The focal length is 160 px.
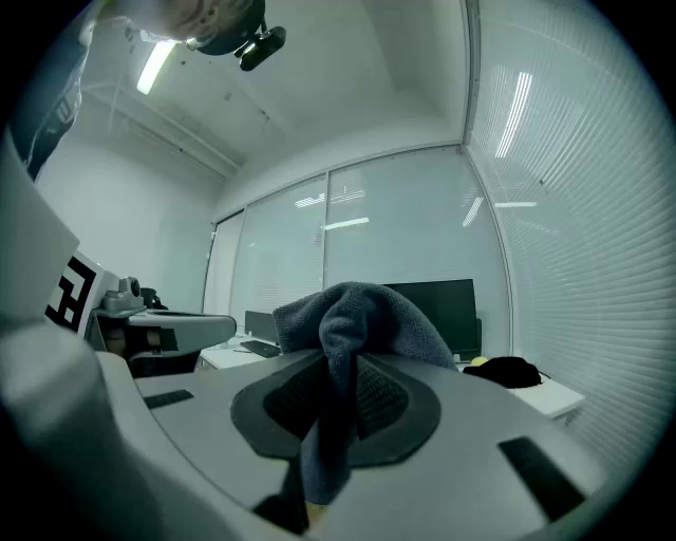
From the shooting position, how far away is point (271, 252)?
1561 millimetres

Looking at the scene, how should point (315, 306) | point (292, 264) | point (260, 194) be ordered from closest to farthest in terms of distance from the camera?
point (315, 306)
point (292, 264)
point (260, 194)

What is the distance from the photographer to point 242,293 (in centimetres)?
163.4

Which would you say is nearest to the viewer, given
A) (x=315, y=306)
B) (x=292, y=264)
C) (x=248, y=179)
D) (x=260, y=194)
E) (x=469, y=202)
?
(x=315, y=306)

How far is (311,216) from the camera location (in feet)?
4.73

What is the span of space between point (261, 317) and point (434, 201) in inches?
69.17

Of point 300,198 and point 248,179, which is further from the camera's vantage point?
point 248,179

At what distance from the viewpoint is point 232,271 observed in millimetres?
1780

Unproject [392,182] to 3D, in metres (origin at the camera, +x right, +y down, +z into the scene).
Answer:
(0.433, -0.700, 1.176)

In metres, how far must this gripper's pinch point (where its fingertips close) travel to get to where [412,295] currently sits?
0.79

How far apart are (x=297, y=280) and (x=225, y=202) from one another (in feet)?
7.68

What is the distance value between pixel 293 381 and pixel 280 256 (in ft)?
5.05

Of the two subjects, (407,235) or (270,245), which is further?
(270,245)

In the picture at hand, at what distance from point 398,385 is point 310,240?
138.6 centimetres

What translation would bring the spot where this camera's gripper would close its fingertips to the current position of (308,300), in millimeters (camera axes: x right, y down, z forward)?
(-14, -30, 2)

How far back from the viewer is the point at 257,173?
2.10m

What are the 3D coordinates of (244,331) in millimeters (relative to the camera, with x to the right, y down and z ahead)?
(-989, 661, 1456)

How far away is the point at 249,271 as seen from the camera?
1.66 meters

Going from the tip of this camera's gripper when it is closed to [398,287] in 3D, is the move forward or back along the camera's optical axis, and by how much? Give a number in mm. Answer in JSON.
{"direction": "forward", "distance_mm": 718}

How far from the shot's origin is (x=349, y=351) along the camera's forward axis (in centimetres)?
8.8

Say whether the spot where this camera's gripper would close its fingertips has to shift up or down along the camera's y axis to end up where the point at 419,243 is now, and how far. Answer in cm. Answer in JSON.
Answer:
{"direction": "up", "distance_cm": 21.7}

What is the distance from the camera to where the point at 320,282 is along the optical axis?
1232 millimetres

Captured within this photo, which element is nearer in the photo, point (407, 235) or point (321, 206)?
point (407, 235)

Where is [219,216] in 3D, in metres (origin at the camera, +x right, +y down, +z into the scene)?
(-2.113, -0.912, 2.343)

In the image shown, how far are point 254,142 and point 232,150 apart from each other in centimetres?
52.9

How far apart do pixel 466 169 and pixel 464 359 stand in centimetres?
134.1

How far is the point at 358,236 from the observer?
1200mm
